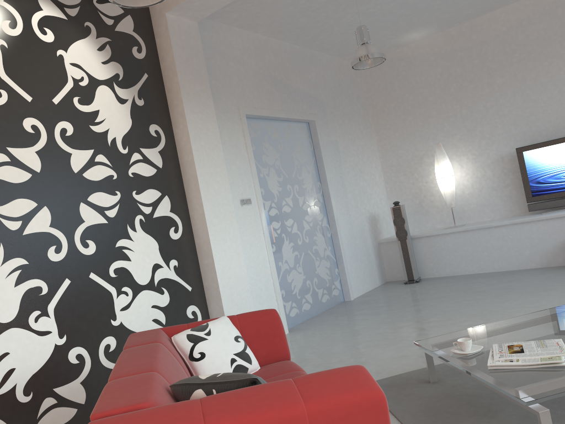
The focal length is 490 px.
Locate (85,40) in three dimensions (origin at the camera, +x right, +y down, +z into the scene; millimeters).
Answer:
(-1614, -1402, 4004)

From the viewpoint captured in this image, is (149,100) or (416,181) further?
(416,181)

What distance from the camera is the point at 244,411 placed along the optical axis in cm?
148

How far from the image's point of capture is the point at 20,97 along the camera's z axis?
11.5ft

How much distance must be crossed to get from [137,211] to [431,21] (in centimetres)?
489

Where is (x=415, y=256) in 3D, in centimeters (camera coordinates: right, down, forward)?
(196, 66, 719)

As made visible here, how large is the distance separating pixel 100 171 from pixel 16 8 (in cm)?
131

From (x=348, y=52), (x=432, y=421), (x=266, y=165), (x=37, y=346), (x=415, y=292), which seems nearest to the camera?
(x=432, y=421)

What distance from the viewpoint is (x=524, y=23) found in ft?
21.6

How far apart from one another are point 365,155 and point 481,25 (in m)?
2.42

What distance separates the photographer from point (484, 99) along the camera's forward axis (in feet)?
22.9

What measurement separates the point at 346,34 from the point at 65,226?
4.56m

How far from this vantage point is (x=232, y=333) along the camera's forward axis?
2885 millimetres

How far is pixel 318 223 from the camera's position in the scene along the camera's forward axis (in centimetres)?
642

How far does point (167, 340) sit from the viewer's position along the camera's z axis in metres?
2.74

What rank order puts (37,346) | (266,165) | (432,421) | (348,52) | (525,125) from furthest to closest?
1. (348,52)
2. (525,125)
3. (266,165)
4. (37,346)
5. (432,421)

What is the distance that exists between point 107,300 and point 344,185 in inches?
159

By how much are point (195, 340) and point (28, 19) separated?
2.73 m

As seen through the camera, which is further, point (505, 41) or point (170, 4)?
point (505, 41)

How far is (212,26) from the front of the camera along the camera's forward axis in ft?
17.3

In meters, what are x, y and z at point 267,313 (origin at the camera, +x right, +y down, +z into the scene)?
(-0.10, 0.64, 3.10)

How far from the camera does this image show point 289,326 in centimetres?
560

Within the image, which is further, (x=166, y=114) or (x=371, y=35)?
(x=371, y=35)
